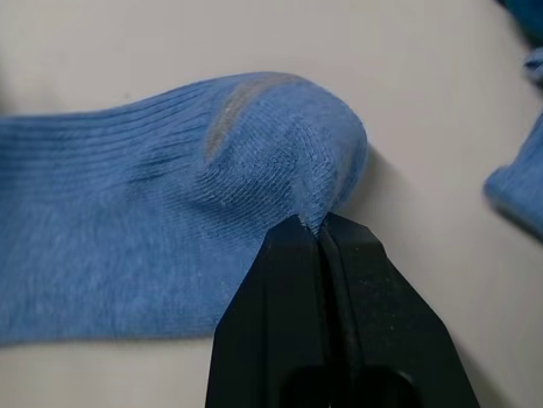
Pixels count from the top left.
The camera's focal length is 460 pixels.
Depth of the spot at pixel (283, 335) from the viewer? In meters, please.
Approx. 0.06 meters
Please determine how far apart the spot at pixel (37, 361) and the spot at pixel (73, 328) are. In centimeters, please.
Approx. 1 centimeter
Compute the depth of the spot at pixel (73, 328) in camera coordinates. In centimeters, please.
Approx. 12 centimeters
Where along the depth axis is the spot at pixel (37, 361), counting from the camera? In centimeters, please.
Approx. 12 centimeters
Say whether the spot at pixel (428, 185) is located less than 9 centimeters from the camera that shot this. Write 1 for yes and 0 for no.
0
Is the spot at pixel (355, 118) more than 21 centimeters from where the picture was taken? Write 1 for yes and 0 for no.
0
